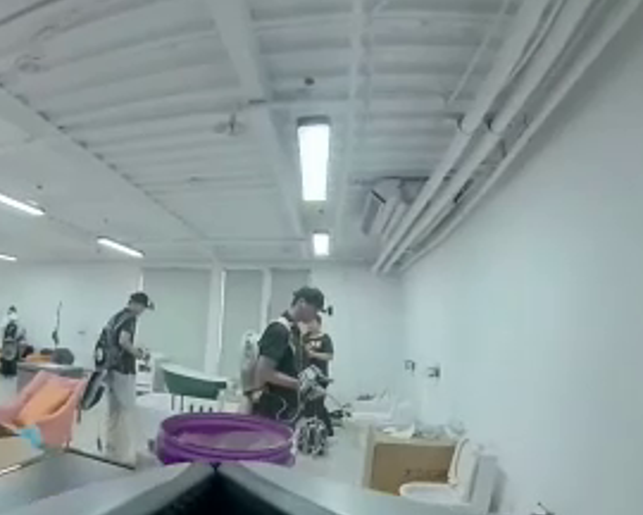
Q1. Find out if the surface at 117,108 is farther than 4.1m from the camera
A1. no

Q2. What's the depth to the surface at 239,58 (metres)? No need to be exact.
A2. roughly 1.60m

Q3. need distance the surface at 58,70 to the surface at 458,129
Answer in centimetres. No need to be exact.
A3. roughly 235cm

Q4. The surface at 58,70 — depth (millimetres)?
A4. roughly 1659mm

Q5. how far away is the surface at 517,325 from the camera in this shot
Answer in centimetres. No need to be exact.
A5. roughly 237cm

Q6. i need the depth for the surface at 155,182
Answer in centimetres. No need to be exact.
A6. roughly 337cm

